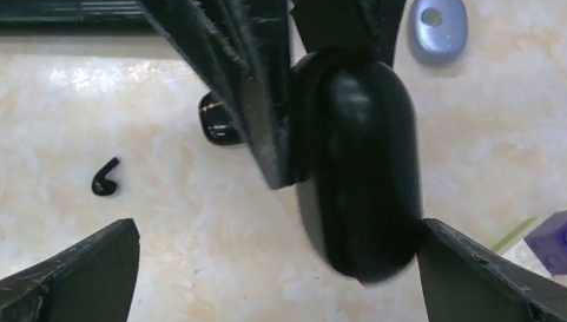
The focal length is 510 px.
Prompt: Depth comparison between the spot at pixel (312,178) and the spot at pixel (91,248): which is farther?
Response: spot at pixel (312,178)

Prompt: Depth comparison between the spot at pixel (391,76) and the spot at pixel (65,19): which is farther?
Response: spot at pixel (65,19)

Prompt: Depth comparison between the spot at pixel (298,145) and the spot at pixel (323,314): which is farther?
Response: spot at pixel (323,314)

Prompt: What distance separates the spot at pixel (487,263) from the camera in centimetres?
Response: 10.8

Prompt: I'd like to know the distance between the spot at pixel (323,314) and the spot at pixel (487,263). Answer in centimetres.
Response: 28.4

